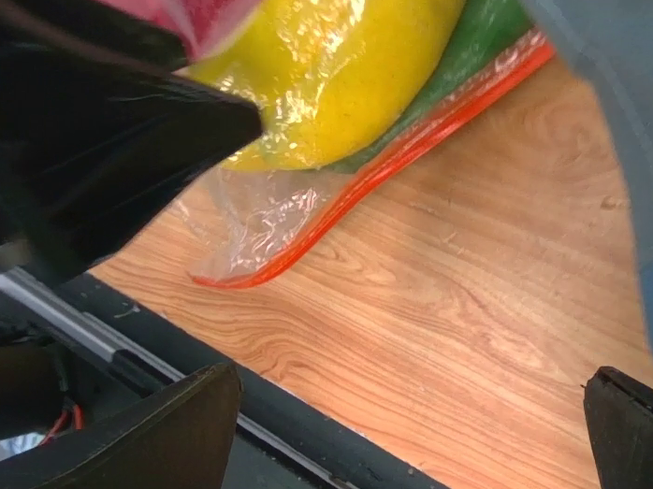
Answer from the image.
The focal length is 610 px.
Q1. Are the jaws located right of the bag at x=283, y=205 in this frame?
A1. yes

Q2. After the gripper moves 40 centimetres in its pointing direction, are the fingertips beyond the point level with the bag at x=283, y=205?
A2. yes

